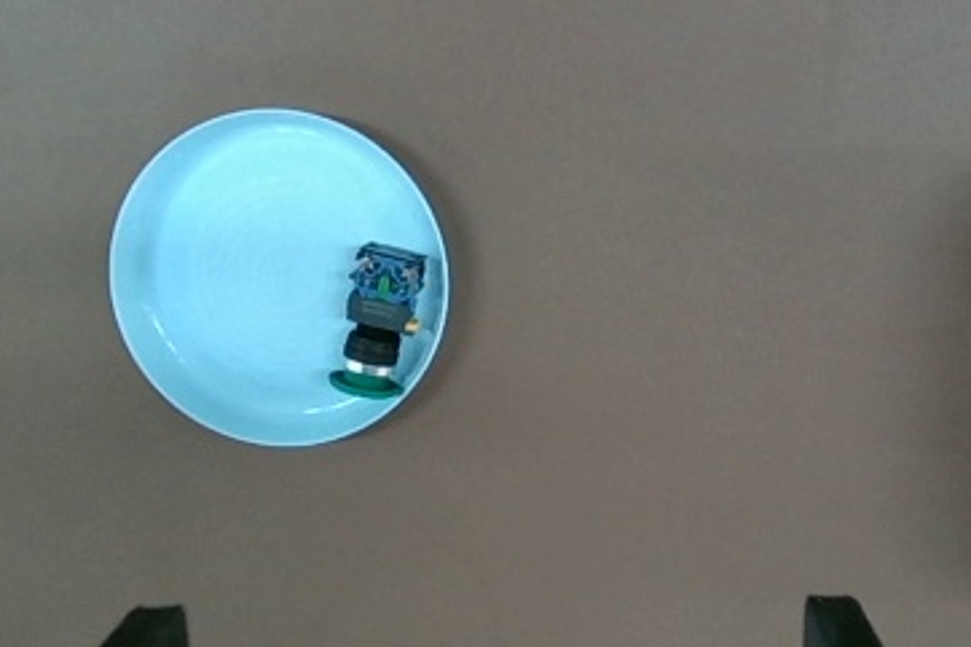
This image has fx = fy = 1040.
[request] Before I pick it up, is the light blue plate wider than 9 centimeters?
[reply] yes
[request] Compute the depth of the light blue plate in camera coordinates. (Unit: centimeters) Leave out the unit.
[reply] 56.8
